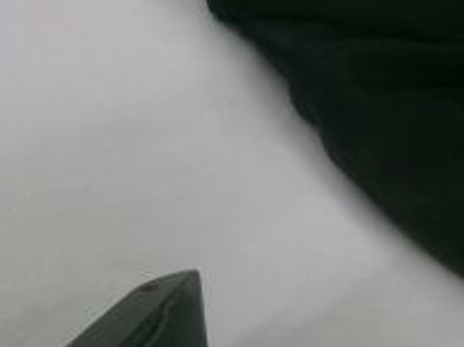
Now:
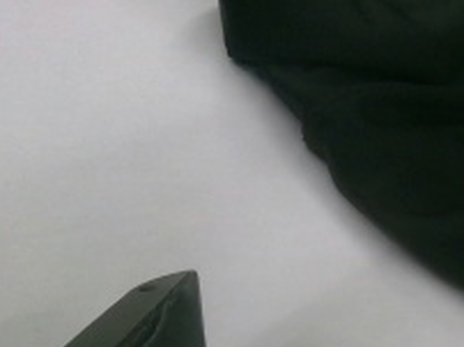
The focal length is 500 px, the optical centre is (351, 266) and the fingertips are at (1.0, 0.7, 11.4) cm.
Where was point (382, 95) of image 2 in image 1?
[378, 53]
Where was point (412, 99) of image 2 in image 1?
[410, 59]
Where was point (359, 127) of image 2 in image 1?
[353, 89]
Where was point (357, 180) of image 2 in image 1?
[349, 147]
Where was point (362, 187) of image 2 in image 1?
[355, 155]
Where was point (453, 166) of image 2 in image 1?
[454, 134]
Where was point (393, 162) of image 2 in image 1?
[390, 127]
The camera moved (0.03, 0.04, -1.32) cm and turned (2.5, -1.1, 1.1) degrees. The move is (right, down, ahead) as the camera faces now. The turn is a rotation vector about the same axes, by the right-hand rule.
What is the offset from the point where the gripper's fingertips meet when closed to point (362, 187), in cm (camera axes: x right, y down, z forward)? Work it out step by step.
Match in image 1: (355, 155)
Lens distortion: small
With the camera's turn undone = (355, 155) rotated by (-2.5, 1.1, -1.1) degrees = (363, 178)
Disparity in y = 178 - 187 = -9 px, too small to triangulate
Estimated depth ≈ 17.4 cm
Right of the camera = (x - centre x) × depth / focal length = (362 - 351) × 17.4 / 500 = 0.4 cm
Down from the camera = (y - centre y) × depth / focal length = (187 - 266) × 17.4 / 500 = -2.7 cm
Offset = (right, down, depth) - fingertips = (0.4, -2.7, 17.4) - (1.0, 0.7, 11.4) = (-0.6, -3.4, 6.0) cm
Would the fingertips close on that exact spot? no
